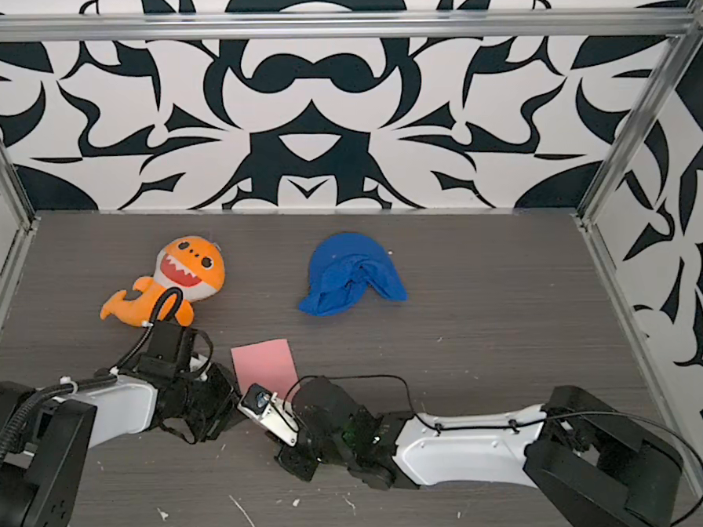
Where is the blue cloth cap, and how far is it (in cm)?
(341, 269), 106.5 cm
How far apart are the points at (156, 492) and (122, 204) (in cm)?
64.4
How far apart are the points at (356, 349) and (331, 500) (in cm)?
27.3
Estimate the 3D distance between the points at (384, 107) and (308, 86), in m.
0.15
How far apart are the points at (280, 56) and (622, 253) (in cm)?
78.2
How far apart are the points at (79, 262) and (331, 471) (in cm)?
65.8
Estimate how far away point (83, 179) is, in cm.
121.3
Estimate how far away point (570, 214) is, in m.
1.27
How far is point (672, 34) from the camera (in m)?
0.97
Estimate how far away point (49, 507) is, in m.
0.48
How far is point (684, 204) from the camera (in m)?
1.01
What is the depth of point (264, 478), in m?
0.90
